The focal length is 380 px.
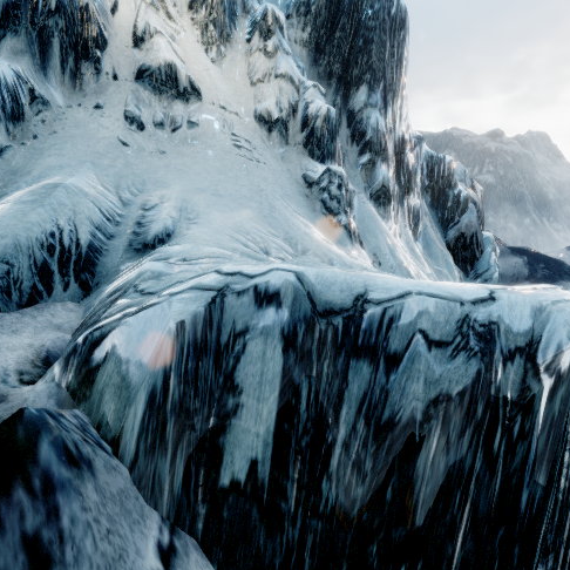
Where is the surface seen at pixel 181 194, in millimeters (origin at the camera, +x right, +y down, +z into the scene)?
(-960, -833, 3360)

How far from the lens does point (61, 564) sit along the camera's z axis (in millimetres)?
861

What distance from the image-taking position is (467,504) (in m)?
1.45

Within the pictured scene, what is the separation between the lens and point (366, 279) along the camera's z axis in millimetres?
1589

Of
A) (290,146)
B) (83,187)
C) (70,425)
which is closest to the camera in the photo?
(70,425)

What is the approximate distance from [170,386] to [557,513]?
5.56 feet

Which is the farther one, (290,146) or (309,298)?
(290,146)

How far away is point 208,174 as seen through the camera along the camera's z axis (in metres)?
3.92

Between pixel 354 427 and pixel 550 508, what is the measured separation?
0.88 metres

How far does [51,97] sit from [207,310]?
3.74m

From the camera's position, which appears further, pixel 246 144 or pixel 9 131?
pixel 246 144

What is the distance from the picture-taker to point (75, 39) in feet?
12.7

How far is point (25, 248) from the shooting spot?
78.9 inches

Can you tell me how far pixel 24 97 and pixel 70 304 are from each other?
2.47 meters

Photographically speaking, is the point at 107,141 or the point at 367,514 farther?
the point at 107,141

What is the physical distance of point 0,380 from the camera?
1.40 meters

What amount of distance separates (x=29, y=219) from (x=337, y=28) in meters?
7.25

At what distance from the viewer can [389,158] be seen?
7234 millimetres

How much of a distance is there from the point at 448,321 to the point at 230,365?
845 millimetres

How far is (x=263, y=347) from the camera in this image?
51.9 inches

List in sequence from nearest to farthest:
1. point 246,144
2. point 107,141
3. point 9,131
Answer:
point 9,131, point 107,141, point 246,144

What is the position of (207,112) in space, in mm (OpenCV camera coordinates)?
(-1011, -2214, 4711)

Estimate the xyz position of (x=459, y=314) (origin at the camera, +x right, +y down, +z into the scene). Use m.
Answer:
(0.66, 0.11, 1.50)
